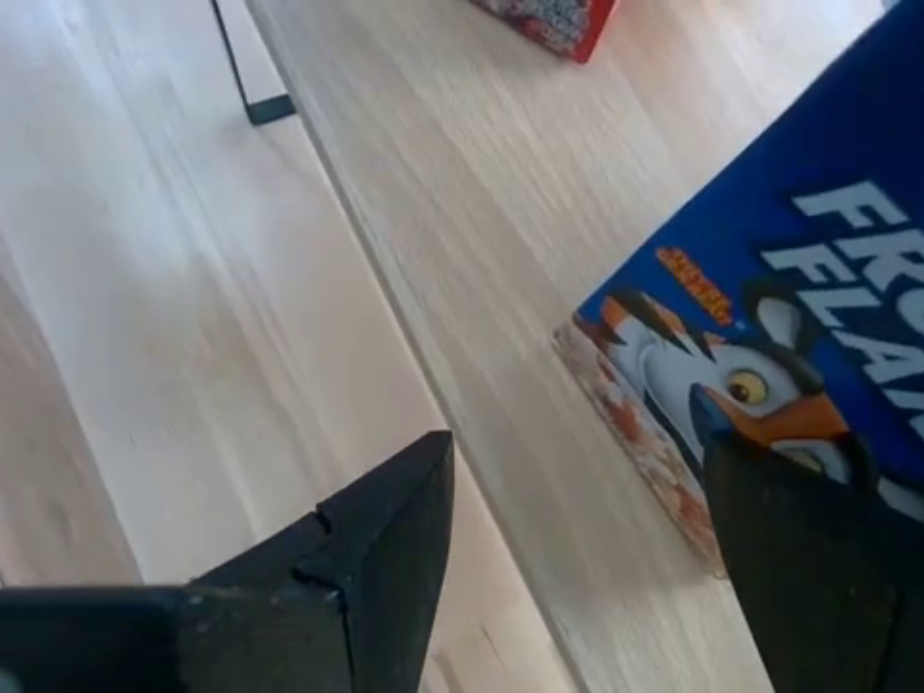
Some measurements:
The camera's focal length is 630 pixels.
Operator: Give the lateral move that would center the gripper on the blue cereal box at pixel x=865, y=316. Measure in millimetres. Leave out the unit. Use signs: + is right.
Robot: +28
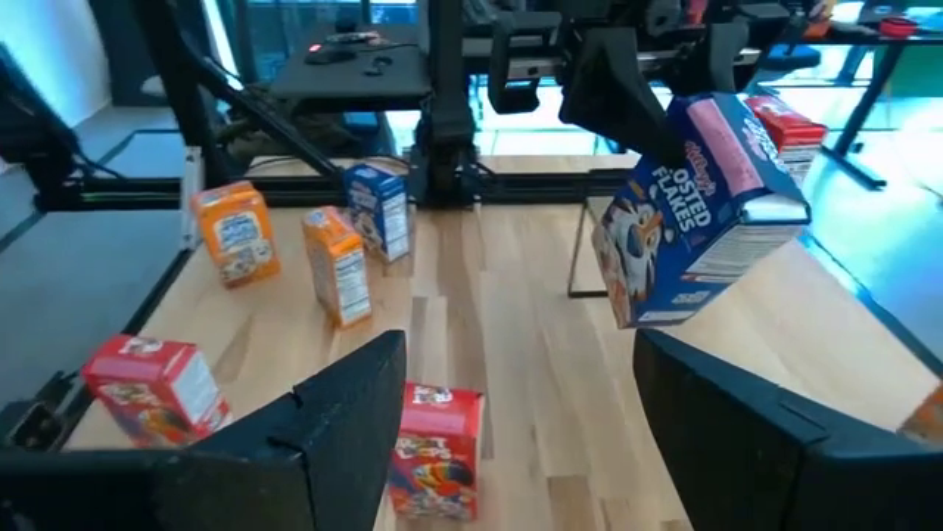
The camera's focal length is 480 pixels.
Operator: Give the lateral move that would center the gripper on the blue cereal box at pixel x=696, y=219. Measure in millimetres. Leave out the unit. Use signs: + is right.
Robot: +91
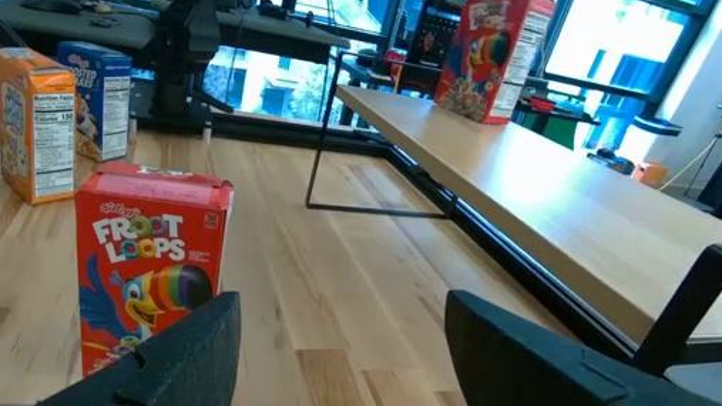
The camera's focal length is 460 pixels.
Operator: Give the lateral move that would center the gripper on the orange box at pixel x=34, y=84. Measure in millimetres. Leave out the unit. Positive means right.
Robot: -237
